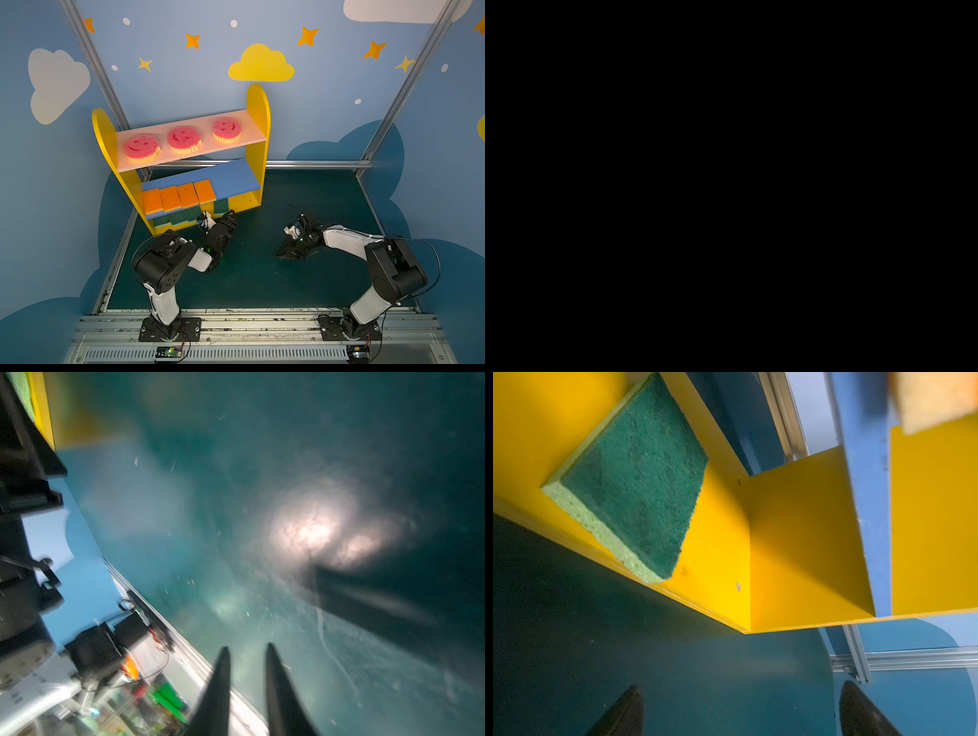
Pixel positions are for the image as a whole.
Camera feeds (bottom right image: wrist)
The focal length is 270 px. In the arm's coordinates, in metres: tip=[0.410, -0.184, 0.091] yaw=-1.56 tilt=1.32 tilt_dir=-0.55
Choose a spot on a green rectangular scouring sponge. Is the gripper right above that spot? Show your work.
Green rectangular scouring sponge: at (635, 475)
Where the gripper would land: (582, 700)
Gap right in the picture ≈ -0.025 m (measured in the arm's xy plane; from this camera angle, the point appears right of the landing spot)
Gap up in the picture ≈ 0.093 m
Picture right, in the arm's axes = (cos(yaw), sin(yaw)) = (cos(-1.56), sin(-1.56)) = (0.011, -1.000)
Picture up, in the arm's axes = (-sin(yaw), cos(yaw)) = (1.000, 0.011)
Move = gap right × picture right + gap up × picture up = -0.025 × (0.011, -1.000) + 0.093 × (1.000, 0.011) = (0.093, 0.026) m
Goal = tip + move = (0.410, -0.184) + (0.093, 0.026) = (0.503, -0.158) m
Distance to move = √(0.093² + 0.026²) = 0.097 m
Lined up (within 0.02 m)? 0.097 ≥ 0.02, so no
